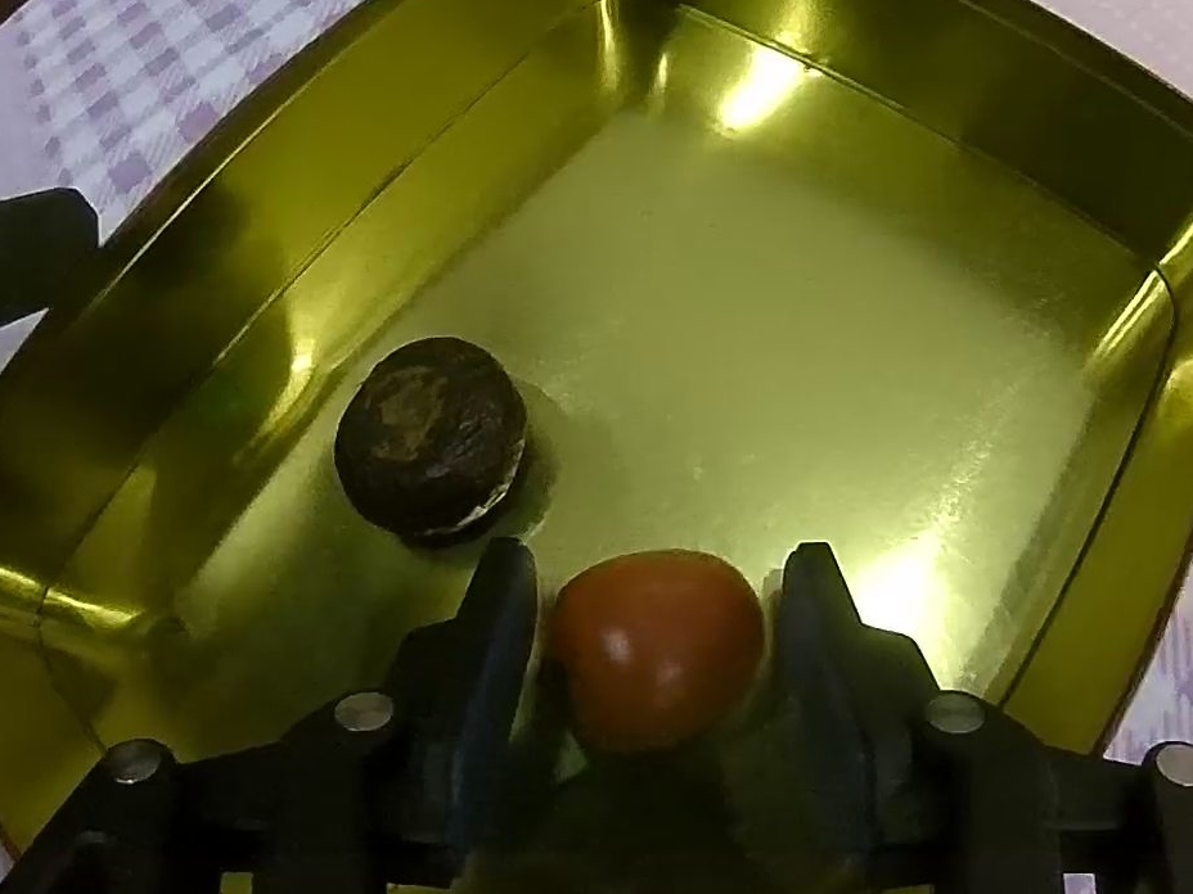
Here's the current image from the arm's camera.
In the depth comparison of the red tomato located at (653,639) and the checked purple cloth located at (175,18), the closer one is the red tomato.
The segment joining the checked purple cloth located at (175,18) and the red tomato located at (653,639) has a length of 26.9cm.
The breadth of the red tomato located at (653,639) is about 2.9cm.
